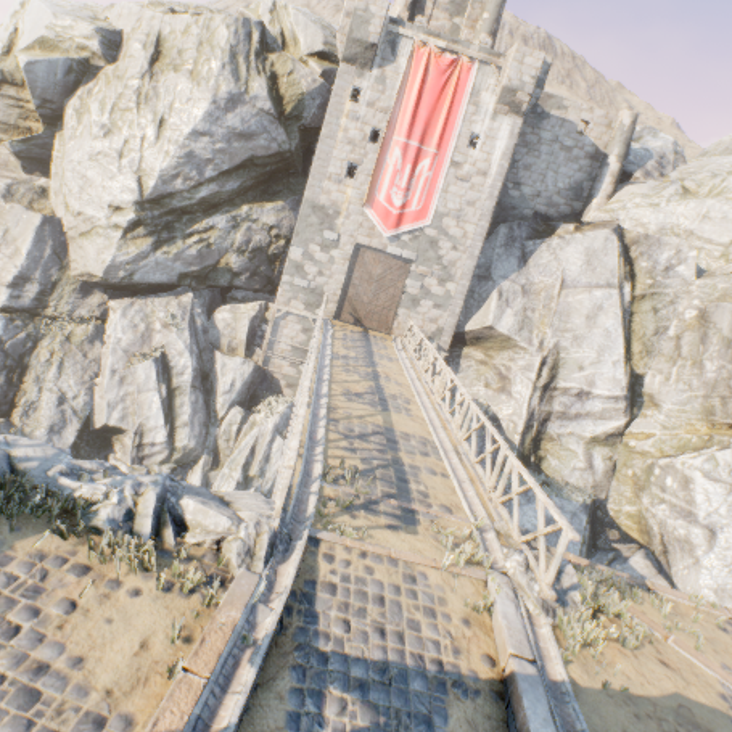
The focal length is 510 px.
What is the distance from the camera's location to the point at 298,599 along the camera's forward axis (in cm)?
722

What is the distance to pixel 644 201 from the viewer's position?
85.1ft

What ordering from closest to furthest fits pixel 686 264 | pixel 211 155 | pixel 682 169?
pixel 211 155 < pixel 686 264 < pixel 682 169

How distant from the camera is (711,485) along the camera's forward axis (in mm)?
19926

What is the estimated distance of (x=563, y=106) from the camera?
26.1 m

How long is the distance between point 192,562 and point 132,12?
1177 inches

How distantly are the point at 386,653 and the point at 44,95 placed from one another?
2980cm

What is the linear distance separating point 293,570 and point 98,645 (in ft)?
8.14

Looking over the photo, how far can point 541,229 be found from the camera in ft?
90.3

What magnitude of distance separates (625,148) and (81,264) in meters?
28.4

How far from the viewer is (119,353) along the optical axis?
2364 cm

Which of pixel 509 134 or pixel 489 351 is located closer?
pixel 509 134

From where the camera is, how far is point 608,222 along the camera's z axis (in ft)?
87.1

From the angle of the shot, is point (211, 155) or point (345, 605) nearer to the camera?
point (345, 605)

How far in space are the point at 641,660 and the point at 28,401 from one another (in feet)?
77.3

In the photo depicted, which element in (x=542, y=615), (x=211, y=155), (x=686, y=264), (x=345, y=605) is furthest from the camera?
(x=686, y=264)

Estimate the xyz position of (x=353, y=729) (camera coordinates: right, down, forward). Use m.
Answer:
(-0.15, 3.85, 6.03)

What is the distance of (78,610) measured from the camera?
18.9ft

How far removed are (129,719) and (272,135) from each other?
24206 millimetres

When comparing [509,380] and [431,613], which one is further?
[509,380]

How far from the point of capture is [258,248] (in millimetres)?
25735

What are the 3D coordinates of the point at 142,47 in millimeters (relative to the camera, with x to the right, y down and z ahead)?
(-11271, -16071, 23949)

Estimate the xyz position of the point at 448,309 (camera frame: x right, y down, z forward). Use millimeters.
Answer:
(4097, -2954, 25782)
